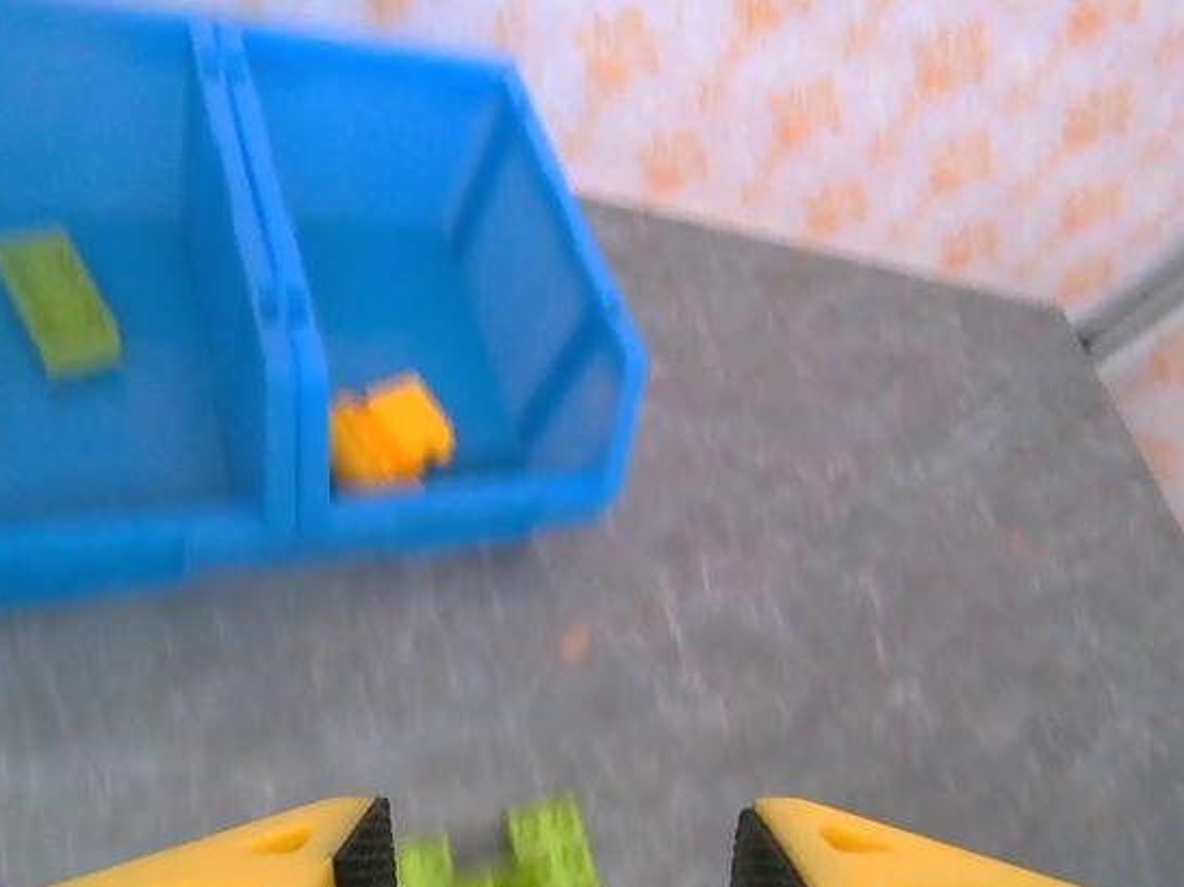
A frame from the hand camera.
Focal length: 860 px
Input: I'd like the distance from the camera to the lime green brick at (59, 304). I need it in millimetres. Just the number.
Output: 380
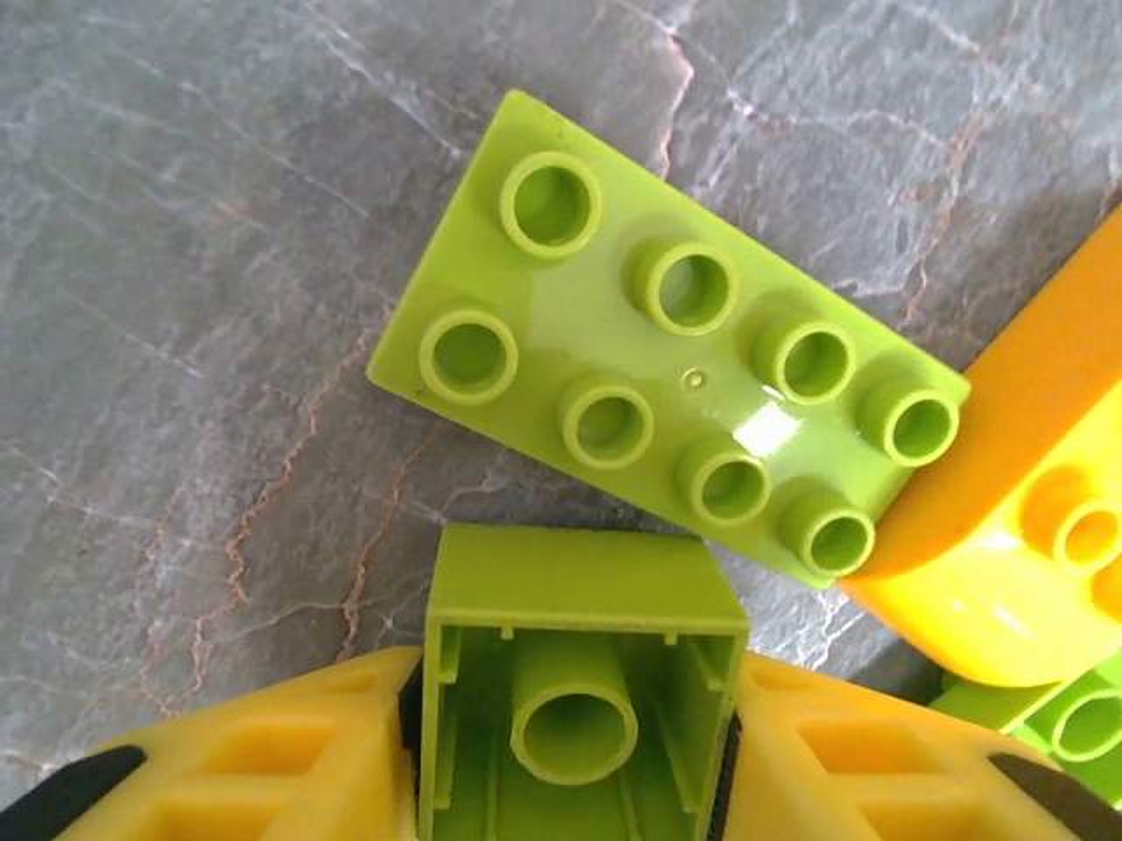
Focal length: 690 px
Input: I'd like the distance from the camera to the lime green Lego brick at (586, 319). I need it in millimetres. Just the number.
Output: 71
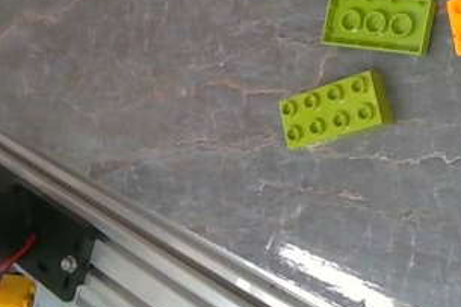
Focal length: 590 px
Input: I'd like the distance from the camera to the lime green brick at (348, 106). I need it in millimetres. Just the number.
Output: 344
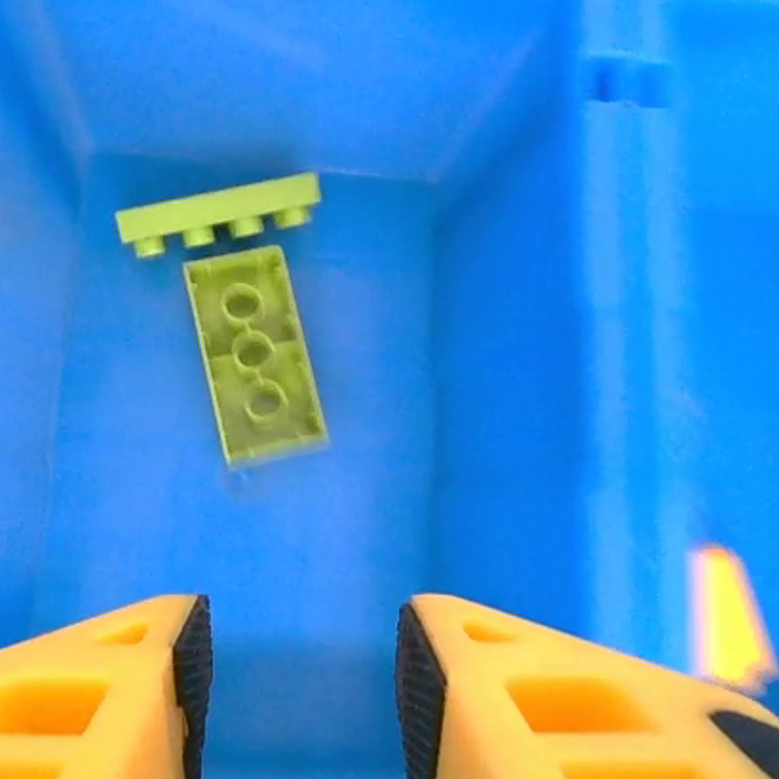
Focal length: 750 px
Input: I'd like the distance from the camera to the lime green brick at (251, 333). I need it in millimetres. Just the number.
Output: 231
